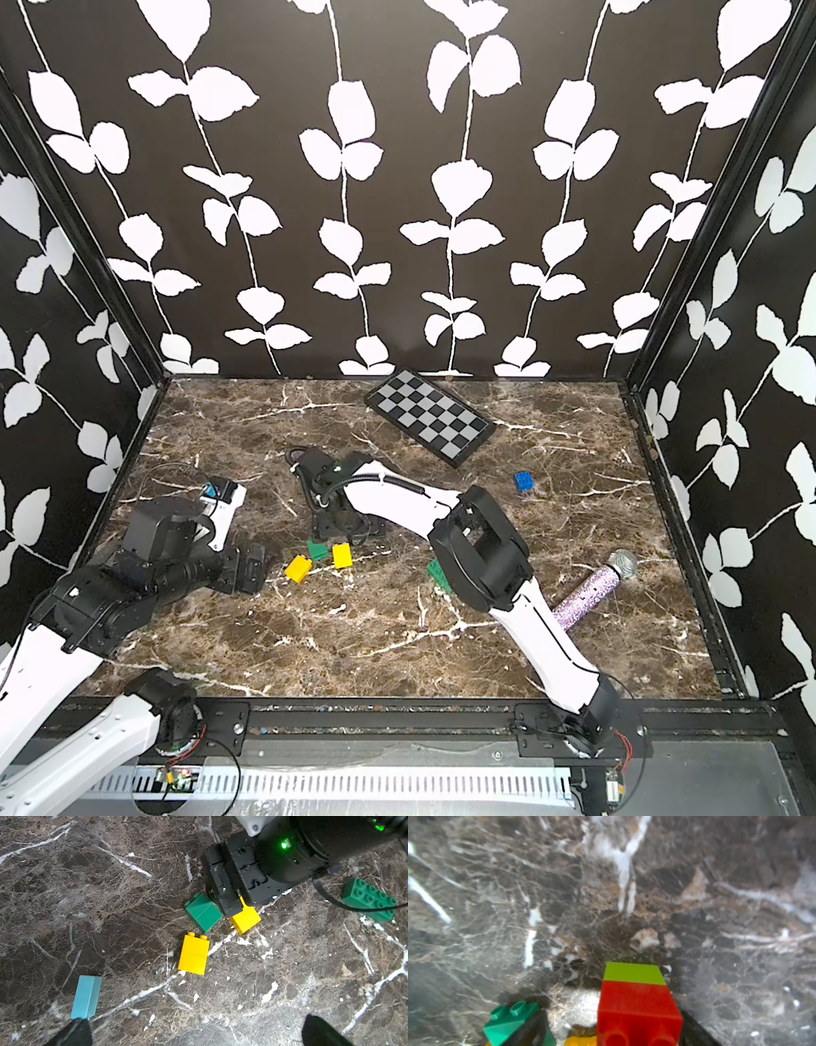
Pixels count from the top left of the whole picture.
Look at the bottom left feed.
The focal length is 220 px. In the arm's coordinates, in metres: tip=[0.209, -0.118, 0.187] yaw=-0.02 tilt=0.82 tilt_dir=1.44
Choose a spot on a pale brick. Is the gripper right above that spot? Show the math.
Pale brick: at (87, 996)
Going straight down, the gripper lands at: (176, 1000)
Error right in the picture ≈ -0.091 m
Error up in the picture ≈ 0.005 m
Picture right, in the arm's axes = (cos(yaw), sin(yaw)) = (cos(-0.02), sin(-0.02)) = (1.000, -0.020)
Picture up, in the arm's axes = (-sin(yaw), cos(yaw)) = (0.020, 1.000)
Move = error right * picture right + error up * picture up = -0.091 * (1.000, -0.020) + 0.005 * (0.020, 1.000) = (-0.091, 0.007) m
Target = tip + move = (0.209, -0.118) + (-0.091, 0.007) = (0.118, -0.111) m
Length of the move = sqrt((-0.091)^2 + 0.007^2) = 0.091 m
Lined up (within 0.02 m)? 0.091 >= 0.02, so no
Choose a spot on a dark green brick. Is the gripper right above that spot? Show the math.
Dark green brick: at (367, 895)
Going straight down, the gripper lands at: (176, 1000)
Error right in the picture ≈ 0.265 m
Error up in the picture ≈ 0.124 m
Picture right, in the arm's axes = (cos(yaw), sin(yaw)) = (cos(-0.02), sin(-0.02)) = (1.000, -0.020)
Picture up, in the arm's axes = (-sin(yaw), cos(yaw)) = (0.020, 1.000)
Move = error right * picture right + error up * picture up = 0.265 * (1.000, -0.020) + 0.124 * (0.020, 1.000) = (0.267, 0.119) m
Target = tip + move = (0.209, -0.118) + (0.267, 0.119) = (0.476, 0.001) m
Length of the move = sqrt(0.267^2 + 0.119^2) = 0.292 m
Lined up (within 0.02 m)? 0.292 >= 0.02, so no
